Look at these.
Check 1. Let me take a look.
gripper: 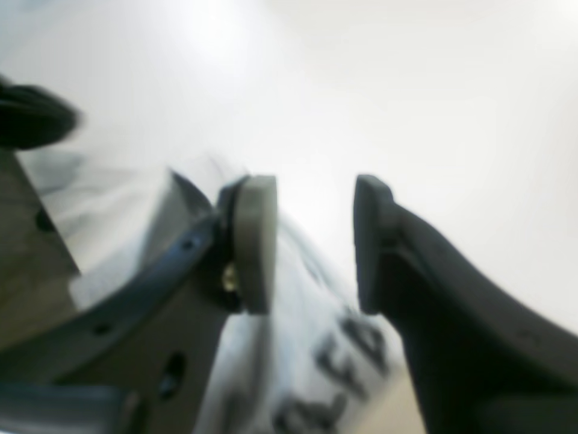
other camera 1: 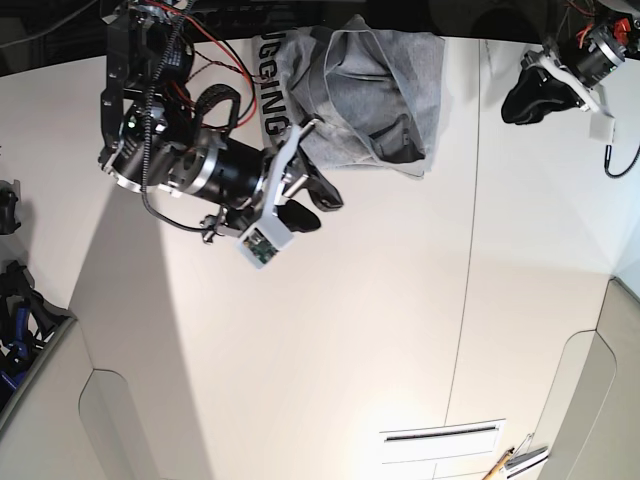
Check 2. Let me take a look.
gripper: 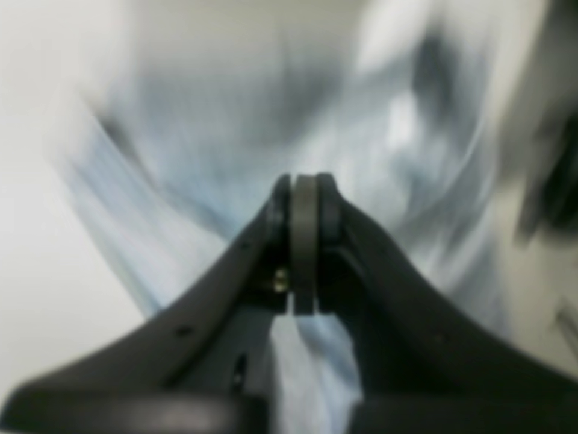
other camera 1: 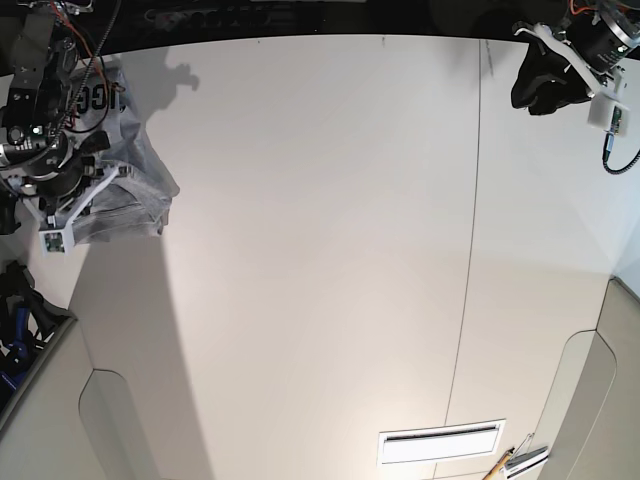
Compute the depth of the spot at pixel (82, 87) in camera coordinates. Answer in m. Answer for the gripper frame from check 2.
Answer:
0.210
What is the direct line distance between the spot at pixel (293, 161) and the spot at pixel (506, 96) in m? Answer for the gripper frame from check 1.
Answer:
0.179
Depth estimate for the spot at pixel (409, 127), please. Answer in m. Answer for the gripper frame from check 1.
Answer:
0.247
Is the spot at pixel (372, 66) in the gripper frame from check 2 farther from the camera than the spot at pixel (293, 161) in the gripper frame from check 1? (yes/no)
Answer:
No.
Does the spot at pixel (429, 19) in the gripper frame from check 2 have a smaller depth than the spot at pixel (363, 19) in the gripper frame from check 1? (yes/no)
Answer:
Yes.
